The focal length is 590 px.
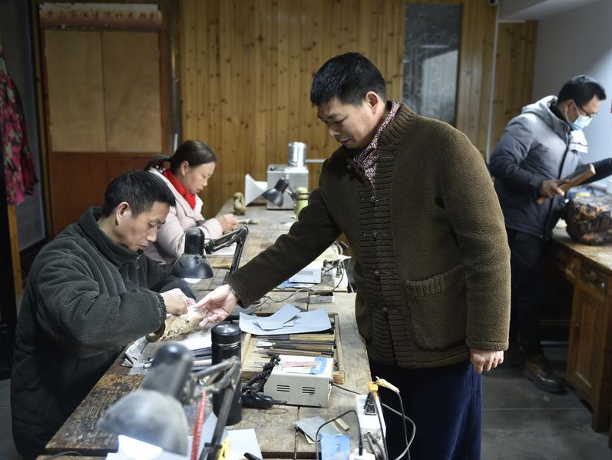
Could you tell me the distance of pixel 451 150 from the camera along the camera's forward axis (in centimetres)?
162

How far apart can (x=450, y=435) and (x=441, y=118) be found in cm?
461

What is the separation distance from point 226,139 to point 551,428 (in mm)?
4193

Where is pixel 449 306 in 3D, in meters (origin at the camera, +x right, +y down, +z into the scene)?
(0.42, 0.22, 1.71)

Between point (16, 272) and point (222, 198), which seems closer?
point (16, 272)

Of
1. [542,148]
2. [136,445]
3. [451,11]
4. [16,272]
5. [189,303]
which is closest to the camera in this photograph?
[136,445]

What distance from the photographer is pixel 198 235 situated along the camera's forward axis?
6.29 feet

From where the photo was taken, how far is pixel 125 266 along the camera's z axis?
2.13m

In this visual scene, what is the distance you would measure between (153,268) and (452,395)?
1220 mm

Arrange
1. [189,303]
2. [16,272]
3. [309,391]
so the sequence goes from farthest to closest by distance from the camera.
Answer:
[16,272]
[189,303]
[309,391]

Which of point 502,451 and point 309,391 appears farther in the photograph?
point 502,451

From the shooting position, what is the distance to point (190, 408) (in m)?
1.50

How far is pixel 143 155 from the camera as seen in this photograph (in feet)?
19.8

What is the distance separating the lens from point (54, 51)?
5784mm

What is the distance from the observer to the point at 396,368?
6.14 ft

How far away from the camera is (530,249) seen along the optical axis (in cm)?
351

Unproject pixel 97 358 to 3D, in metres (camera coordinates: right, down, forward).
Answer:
(-0.65, 0.40, 1.86)

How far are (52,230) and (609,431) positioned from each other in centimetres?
539

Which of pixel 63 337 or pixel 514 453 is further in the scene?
pixel 514 453

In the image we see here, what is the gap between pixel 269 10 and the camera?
589 cm

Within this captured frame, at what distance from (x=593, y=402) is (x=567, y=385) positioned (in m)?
0.48

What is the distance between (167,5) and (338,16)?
5.57 ft

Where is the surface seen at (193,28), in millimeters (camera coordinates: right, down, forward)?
(-1121, -1994, 5893)
